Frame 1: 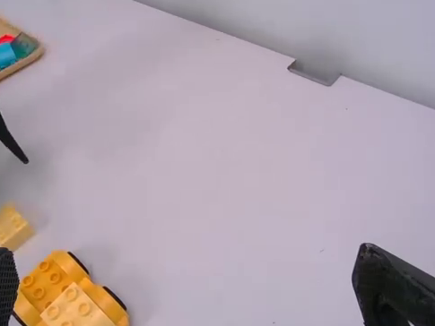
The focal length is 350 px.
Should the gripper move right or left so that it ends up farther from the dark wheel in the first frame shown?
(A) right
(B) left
A
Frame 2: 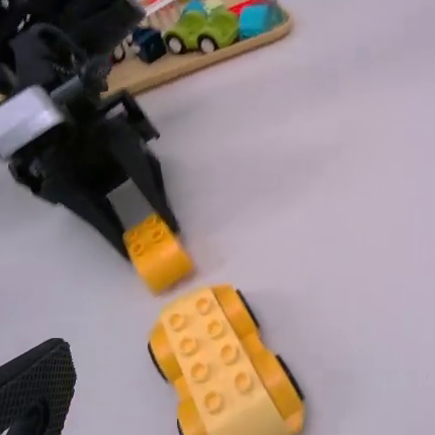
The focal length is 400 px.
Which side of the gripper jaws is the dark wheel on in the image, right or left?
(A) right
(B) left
A
